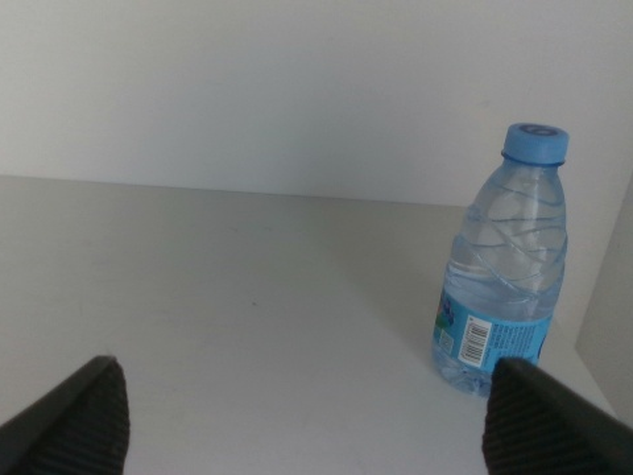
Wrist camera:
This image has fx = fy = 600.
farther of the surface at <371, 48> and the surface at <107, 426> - The surface at <371, 48>.
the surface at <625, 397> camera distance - 25.3 inches.
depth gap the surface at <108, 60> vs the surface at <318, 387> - 7.6 inches.
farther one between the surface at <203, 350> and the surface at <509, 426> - The surface at <203, 350>.
